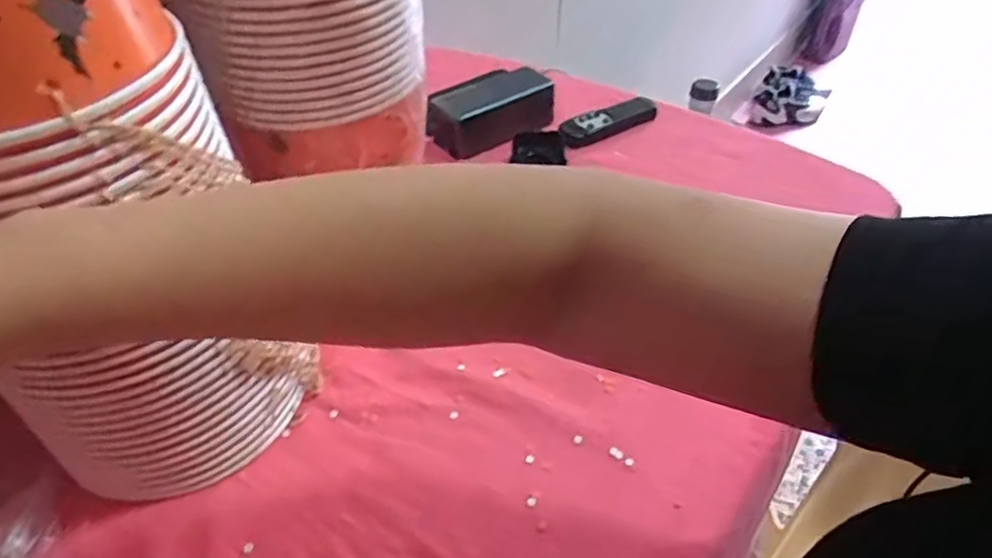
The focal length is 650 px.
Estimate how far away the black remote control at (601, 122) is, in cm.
69.1
